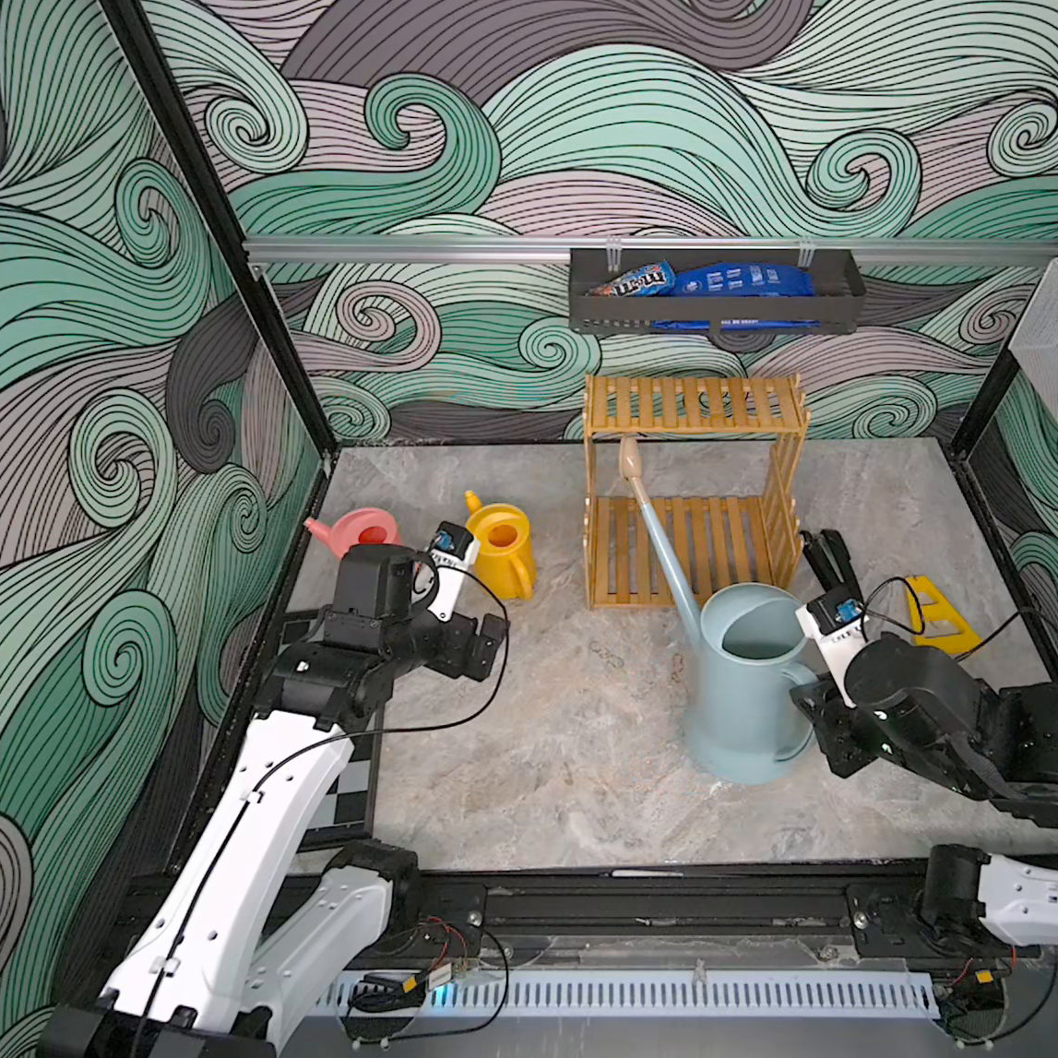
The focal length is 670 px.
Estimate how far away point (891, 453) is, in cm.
122.8
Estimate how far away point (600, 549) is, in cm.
106.2
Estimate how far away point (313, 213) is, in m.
0.95
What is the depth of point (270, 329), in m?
1.06
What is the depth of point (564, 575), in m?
1.05
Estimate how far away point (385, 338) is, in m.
1.11
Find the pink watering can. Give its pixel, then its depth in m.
(364, 525), 0.969 m
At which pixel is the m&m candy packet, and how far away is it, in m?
(658, 279), 0.932 m
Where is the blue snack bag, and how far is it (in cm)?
(743, 278), 93.4 cm
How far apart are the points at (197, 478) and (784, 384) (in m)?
0.81
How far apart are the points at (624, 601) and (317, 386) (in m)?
0.67
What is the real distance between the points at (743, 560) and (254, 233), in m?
0.87
